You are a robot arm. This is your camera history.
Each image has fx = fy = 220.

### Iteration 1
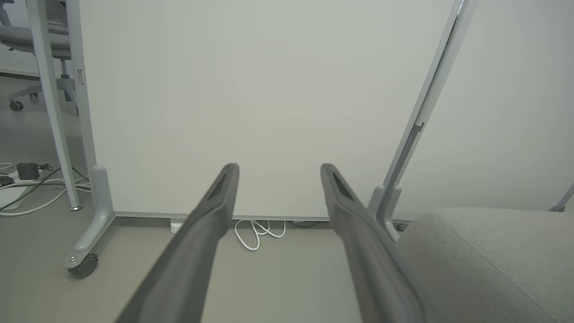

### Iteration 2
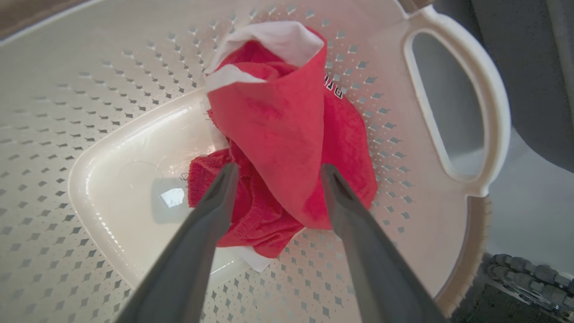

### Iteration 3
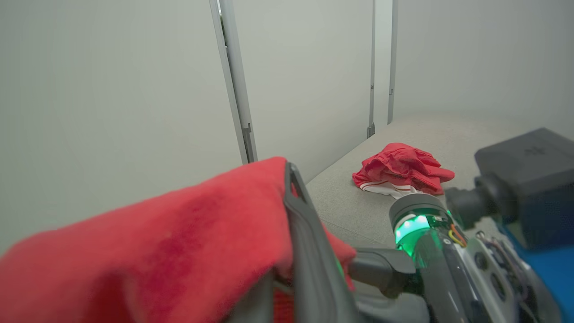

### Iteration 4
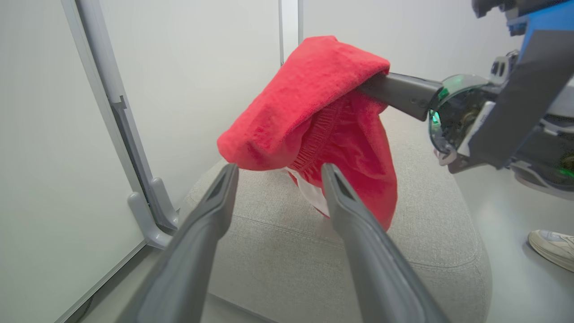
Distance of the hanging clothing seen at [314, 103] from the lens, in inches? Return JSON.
{"answer_in": 5.4}
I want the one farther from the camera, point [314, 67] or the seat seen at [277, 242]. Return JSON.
{"answer": "seat seen at [277, 242]"}
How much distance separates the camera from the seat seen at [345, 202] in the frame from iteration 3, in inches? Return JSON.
{"answer_in": 20.8}
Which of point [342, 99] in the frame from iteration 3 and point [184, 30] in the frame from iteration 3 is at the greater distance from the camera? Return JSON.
{"answer": "point [342, 99] in the frame from iteration 3"}
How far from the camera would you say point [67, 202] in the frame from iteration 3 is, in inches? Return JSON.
{"answer_in": 17.6}
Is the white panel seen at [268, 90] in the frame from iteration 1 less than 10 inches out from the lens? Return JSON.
{"answer": false}
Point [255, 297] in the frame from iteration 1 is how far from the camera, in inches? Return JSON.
{"answer_in": 24.2}
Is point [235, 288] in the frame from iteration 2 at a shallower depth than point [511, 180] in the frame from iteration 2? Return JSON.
{"answer": true}
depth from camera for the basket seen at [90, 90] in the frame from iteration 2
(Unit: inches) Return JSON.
{"answer_in": 5.7}
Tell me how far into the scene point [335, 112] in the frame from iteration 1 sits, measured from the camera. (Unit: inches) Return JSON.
{"answer_in": 27.4}
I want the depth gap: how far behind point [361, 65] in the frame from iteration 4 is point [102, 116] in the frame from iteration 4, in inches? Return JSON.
{"answer_in": 14.7}
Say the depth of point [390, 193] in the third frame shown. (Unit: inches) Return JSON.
{"answer_in": 19.9}
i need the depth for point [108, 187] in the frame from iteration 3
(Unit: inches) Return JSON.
{"answer_in": 19.7}
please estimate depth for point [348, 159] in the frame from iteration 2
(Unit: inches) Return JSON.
{"answer_in": 6.6}
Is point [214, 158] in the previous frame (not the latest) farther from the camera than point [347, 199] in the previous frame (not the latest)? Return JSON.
{"answer": true}
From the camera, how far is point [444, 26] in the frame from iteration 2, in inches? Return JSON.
{"answer_in": 4.0}
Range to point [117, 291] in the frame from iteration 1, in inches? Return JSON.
{"answer_in": 21.9}
